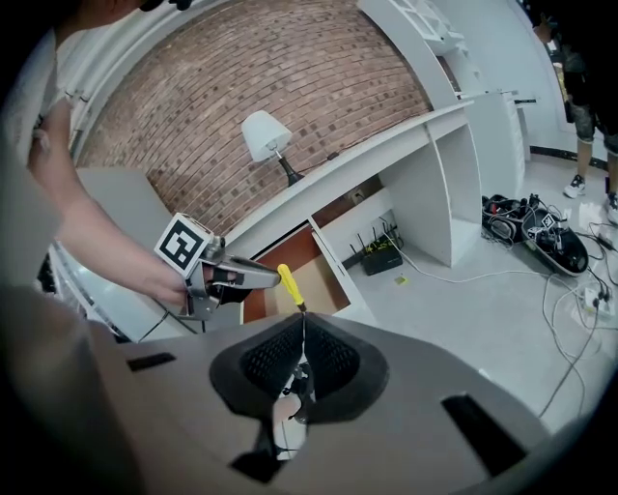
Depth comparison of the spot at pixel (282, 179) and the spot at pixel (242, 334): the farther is the spot at pixel (282, 179).
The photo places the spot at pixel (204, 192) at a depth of 31.6 inches.
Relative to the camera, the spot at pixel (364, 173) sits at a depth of 15.1 inches.
